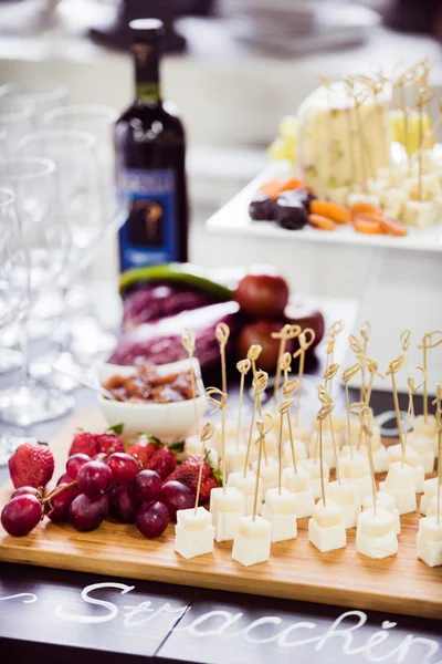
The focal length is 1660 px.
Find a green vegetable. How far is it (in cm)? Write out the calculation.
Position in the image: (177, 278)
Edge pixels: (124, 272), (232, 292)
Size in pixels = √((232 − 124)² + (292 − 272)²) = 110 px
Physical size ≈ 10.6 cm
Distance = focal length × physical size ÷ size in pixels = 1660 × 10.6 ÷ 110 = 160.0 cm
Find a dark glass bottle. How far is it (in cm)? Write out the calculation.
Position in the image: (150, 163)
Edge pixels: (146, 19), (155, 262)
Size in pixels = √((155 − 146)² + (262 − 19)²) = 243 px
Physical size ≈ 23.3 cm
Distance = focal length × physical size ÷ size in pixels = 1660 × 23.3 ÷ 243 = 159.2 cm
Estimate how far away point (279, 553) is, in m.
1.209
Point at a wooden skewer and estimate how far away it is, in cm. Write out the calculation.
Position in the image: (192, 382)
Edge pixels: (187, 328), (197, 435)
Size in pixels = √((197 − 187)² + (435 − 328)²) = 107 px
Physical size ≈ 8.5 cm
Distance = focal length × physical size ÷ size in pixels = 1660 × 8.5 ÷ 107 = 131.9 cm
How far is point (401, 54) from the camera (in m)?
1.816
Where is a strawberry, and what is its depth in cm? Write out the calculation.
Position in the image: (192, 474)
Edge pixels: (177, 467), (219, 486)
Size in pixels = √((219 − 177)² + (486 − 467)²) = 46 px
Physical size ≈ 3.5 cm
Distance = focal length × physical size ÷ size in pixels = 1660 × 3.5 ÷ 46 = 126.3 cm
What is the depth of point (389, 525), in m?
1.207
